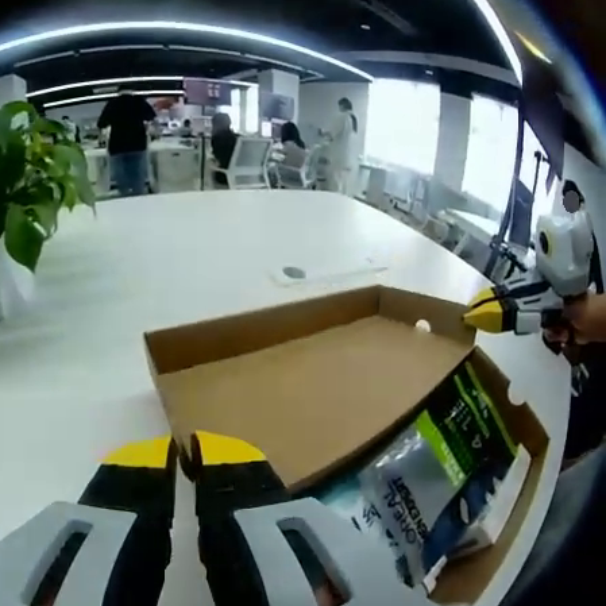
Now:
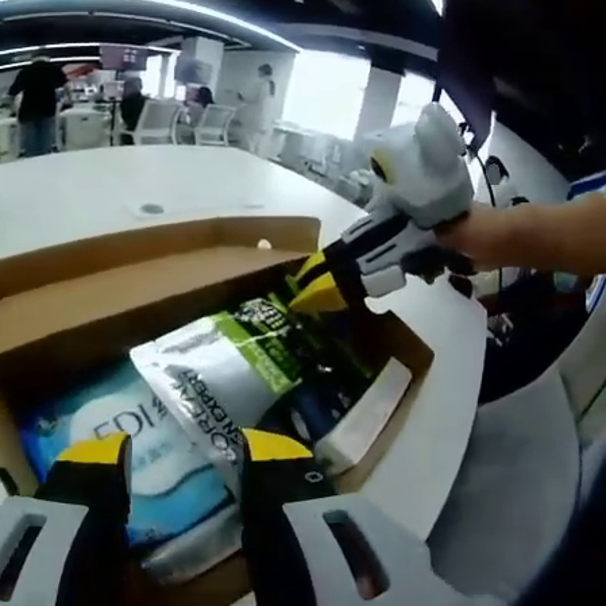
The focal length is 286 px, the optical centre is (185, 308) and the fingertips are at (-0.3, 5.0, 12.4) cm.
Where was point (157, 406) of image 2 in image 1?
[366, 516]
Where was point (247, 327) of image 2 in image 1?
[440, 426]
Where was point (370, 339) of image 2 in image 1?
[512, 427]
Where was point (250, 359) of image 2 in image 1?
[440, 459]
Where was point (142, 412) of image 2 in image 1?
[353, 521]
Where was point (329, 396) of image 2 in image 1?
[486, 480]
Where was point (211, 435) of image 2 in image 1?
[406, 532]
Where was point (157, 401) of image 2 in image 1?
[369, 511]
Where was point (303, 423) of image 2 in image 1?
[466, 508]
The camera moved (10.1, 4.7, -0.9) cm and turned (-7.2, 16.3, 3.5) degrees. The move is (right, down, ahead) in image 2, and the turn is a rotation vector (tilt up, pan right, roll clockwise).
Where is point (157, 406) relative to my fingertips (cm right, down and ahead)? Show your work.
In image 1: (366, 516)
Lens distortion: too large to triangulate
Estimated depth ≈ 16.9 cm
Right of the camera ≈ -1.8 cm
Down from the camera ≈ 6.1 cm
Offset = (right, down, depth) - fingertips = (-1.8, 6.1, 16.9) - (-0.3, 5.0, 12.4) = (-1.5, 1.1, 4.5) cm
If I closed now, would that point be between the fingertips? no
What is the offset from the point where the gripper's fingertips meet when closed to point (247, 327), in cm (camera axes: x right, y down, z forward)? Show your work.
In image 1: (440, 426)
Lens distortion: too large to triangulate
Estimated depth ≈ 20.1 cm
Right of the camera = (x - centre x) × depth / focal length = (247 - 185) × 20.1 / 286 = 4.4 cm
Down from the camera = (y - centre y) × depth / focal length = (327 - 308) × 20.1 / 286 = 1.3 cm
Offset = (right, down, depth) - fingertips = (4.4, 1.3, 20.1) - (-0.3, 5.0, 12.4) = (4.7, -3.7, 7.7) cm
If I closed now, would that point be between the fingertips? no
